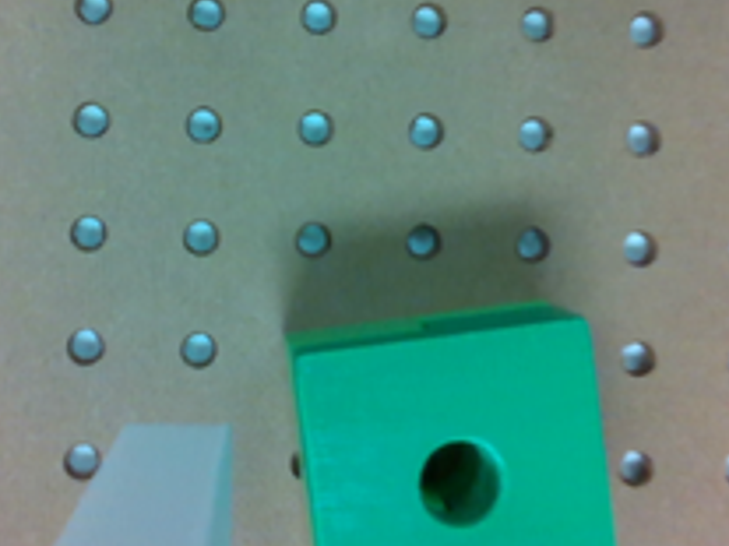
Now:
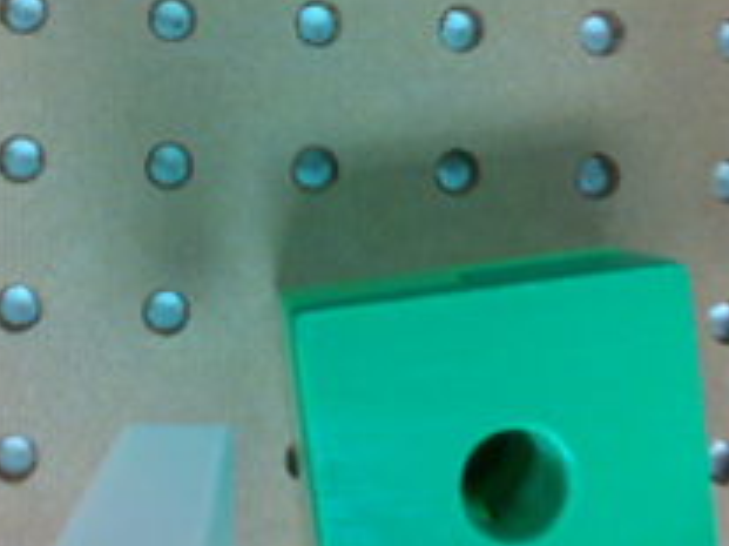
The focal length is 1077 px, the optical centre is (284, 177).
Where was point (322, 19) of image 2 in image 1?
[319, 124]
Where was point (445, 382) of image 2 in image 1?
[407, 406]
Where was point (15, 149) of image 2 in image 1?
[84, 225]
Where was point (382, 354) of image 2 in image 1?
[360, 385]
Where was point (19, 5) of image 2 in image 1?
[88, 115]
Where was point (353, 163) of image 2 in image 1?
[343, 235]
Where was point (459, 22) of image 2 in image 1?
[425, 126]
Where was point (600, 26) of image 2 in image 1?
[534, 129]
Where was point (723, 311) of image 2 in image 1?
[634, 350]
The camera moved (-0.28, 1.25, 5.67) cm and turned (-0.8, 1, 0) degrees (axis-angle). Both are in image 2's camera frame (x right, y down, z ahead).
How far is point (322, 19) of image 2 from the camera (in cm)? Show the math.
Match in image 1: (319, 124)
Lens distortion: small
Without the rotation = (319, 124) rotated by (0.8, -1, 0) degrees = (300, 109)
Shift in y = 109 - 19 = 90 px
Pixels from centre = 109 - 177 = -68 px
Depth = (focal length × move down - pixels from centre × move ahead) / shift = (1077 × 1.25 - (-68) × 5.67) / 90 = (1346.25 - (-385.56)) / 90 = 1731.81 / 90 = 19.2 cm
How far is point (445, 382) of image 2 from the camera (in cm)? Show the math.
Match in image 1: (407, 406)
Lens distortion: small
Without the rotation = (407, 406) rotated by (0.8, -1, 0) degrees = (388, 390)
Shift in x = 388 - 445 = -57 px
Pixels from centre = 388 - 284 = 104 px
Depth = (focal length × move right - pixels from centre × move ahead) / shift = (1077 × (-0.28) - 104 × 5.67) / (-57) = (-301.56 - 589.68) / (-57) = -891.24 / (-57) = 15.6 cm
